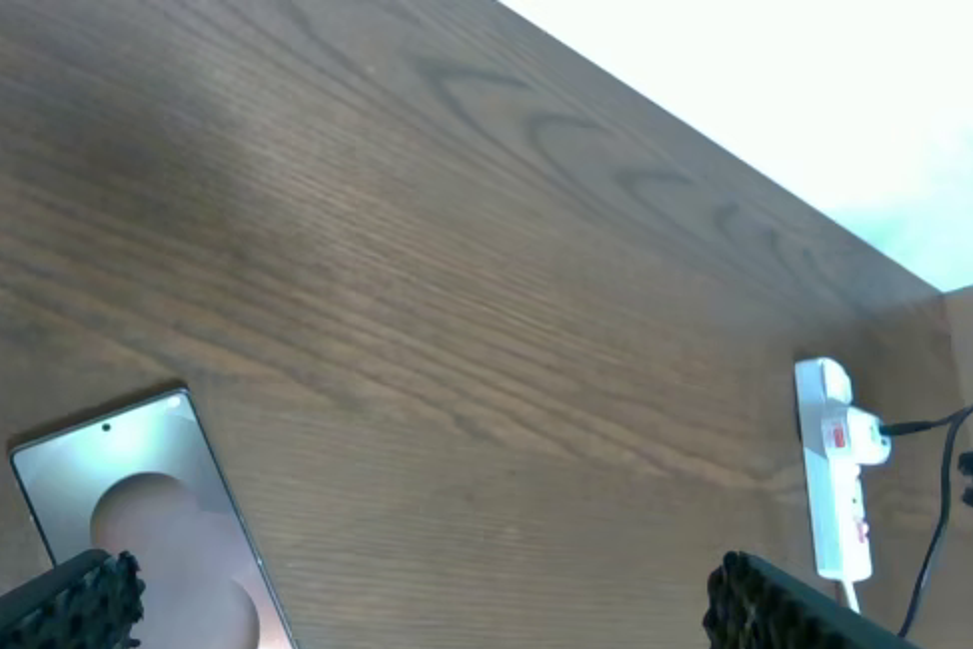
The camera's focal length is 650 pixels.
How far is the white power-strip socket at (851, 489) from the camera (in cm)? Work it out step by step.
True size: about 20.3 cm
Edges: (837, 362), (861, 580)
Size in pixels = sqrt((861 - 837)^2 + (580 - 362)^2) = 219 px
Distance = focal length * true size / size in pixels = 650 * 20.3 / 219 = 60.3 cm
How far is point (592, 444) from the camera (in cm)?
45.9
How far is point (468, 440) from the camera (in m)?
0.398
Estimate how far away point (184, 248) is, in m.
0.326
